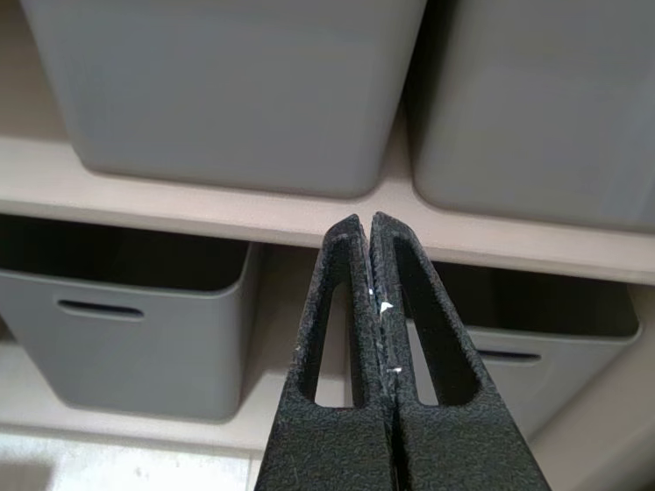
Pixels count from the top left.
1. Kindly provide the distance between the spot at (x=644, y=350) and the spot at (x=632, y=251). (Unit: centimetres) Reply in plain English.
Just about 14 cm.
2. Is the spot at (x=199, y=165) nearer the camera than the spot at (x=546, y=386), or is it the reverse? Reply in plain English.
The spot at (x=199, y=165) is closest.
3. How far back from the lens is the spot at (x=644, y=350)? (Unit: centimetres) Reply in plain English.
The depth is 53 cm.
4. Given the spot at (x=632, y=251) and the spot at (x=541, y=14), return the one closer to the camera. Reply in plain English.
That would be the spot at (x=541, y=14).
